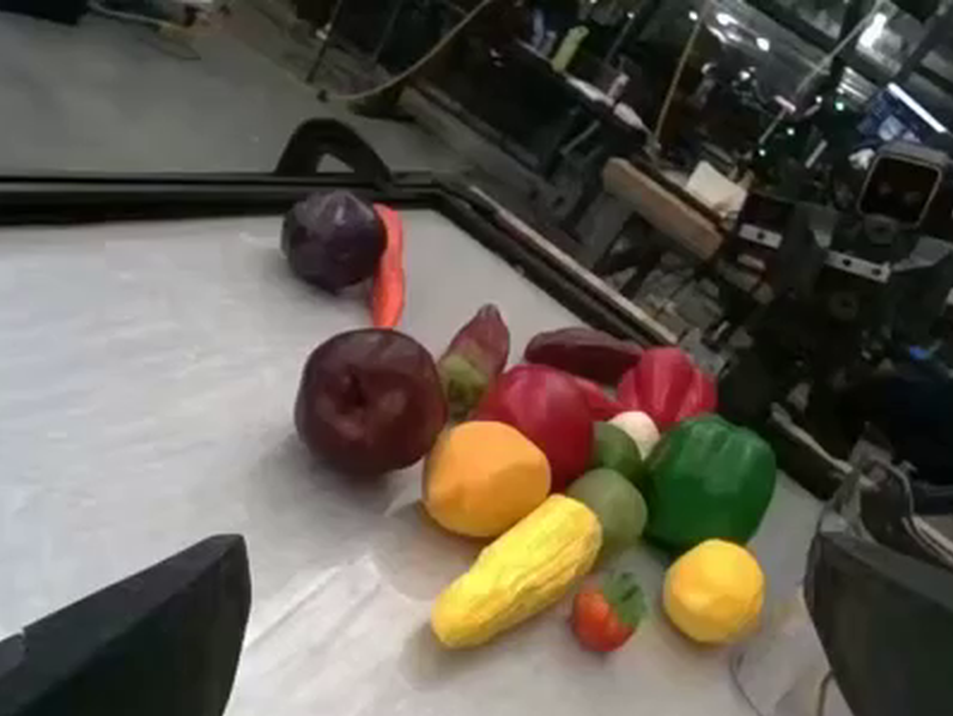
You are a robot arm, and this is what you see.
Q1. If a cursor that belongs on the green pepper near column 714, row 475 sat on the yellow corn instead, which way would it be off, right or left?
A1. left

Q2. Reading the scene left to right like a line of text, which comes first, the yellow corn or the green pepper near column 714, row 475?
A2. the yellow corn

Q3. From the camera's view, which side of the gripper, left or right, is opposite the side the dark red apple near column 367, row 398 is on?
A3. right

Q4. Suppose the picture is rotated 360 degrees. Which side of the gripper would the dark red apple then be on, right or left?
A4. left

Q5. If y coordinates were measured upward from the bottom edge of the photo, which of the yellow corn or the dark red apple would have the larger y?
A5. the dark red apple

